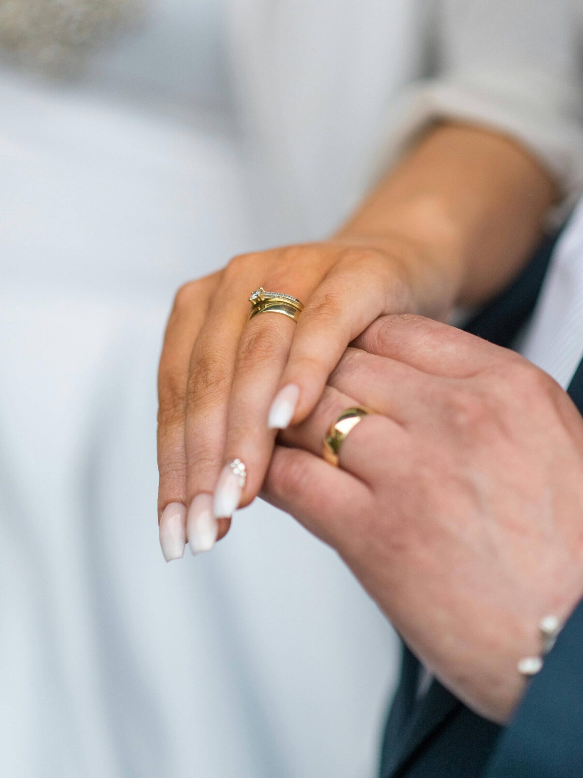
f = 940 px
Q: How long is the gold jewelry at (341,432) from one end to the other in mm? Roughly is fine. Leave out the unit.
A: 20
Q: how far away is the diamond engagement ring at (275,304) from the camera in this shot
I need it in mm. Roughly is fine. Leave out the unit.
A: 330
